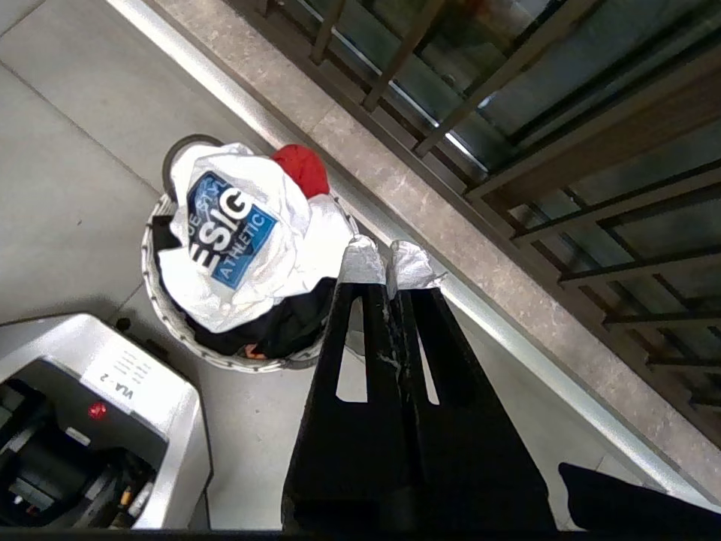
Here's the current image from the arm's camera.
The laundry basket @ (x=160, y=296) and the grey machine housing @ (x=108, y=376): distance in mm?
173 mm
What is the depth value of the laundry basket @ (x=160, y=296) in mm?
771 mm
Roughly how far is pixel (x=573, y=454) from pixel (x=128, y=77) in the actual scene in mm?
1359 mm
